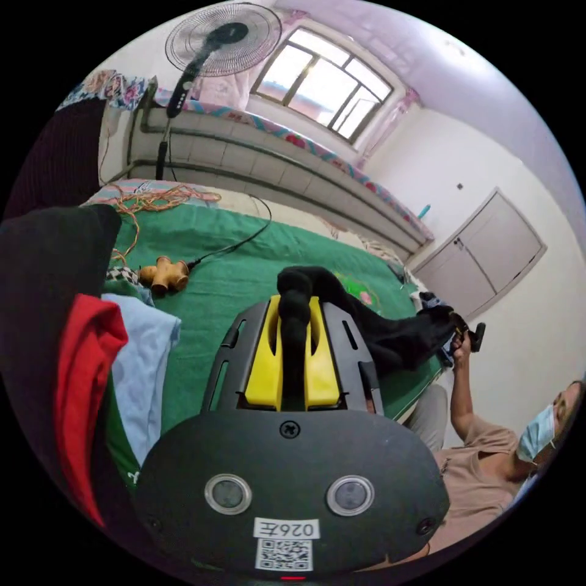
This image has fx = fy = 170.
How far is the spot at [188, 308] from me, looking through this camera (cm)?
34.0 cm
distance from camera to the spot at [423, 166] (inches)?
85.3 in
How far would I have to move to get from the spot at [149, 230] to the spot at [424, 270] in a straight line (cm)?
346.8 cm
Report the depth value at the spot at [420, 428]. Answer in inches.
18.0 in
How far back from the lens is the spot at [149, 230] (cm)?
36.7 cm
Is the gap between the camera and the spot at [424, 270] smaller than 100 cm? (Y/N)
N
